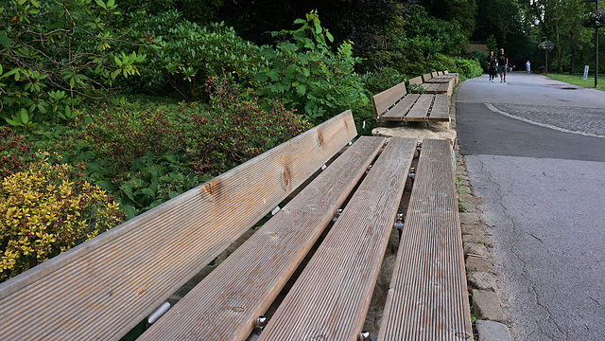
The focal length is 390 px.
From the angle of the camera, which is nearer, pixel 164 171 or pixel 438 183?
pixel 438 183

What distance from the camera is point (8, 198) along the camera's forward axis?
5.92ft

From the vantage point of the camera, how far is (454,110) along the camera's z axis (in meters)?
9.56

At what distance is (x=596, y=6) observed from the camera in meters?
18.2

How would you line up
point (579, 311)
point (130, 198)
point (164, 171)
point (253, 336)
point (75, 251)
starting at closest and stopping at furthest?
point (75, 251), point (253, 336), point (579, 311), point (130, 198), point (164, 171)

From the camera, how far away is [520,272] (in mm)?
2523

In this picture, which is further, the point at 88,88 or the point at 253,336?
the point at 88,88

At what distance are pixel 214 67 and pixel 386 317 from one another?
4542mm

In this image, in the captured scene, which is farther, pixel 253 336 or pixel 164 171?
pixel 164 171

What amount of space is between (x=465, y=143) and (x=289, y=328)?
586cm

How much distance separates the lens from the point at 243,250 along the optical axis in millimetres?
1556

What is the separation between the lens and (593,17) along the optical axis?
19156 millimetres

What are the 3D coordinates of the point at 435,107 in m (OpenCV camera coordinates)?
(1.90, -0.90, 5.59)

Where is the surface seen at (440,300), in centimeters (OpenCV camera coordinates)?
(46, 43, 130)

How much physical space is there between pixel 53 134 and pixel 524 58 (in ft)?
236

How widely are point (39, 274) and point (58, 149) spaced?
9.83 feet

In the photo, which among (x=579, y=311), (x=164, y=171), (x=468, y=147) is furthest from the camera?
(x=468, y=147)

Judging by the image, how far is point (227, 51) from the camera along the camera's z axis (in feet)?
16.9

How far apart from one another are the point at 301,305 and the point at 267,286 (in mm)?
128

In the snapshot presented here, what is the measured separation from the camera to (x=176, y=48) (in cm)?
502

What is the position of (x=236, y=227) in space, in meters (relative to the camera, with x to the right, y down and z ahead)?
(-0.28, 0.24, 1.66)

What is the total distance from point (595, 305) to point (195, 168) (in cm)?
265

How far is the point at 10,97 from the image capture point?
3803 millimetres
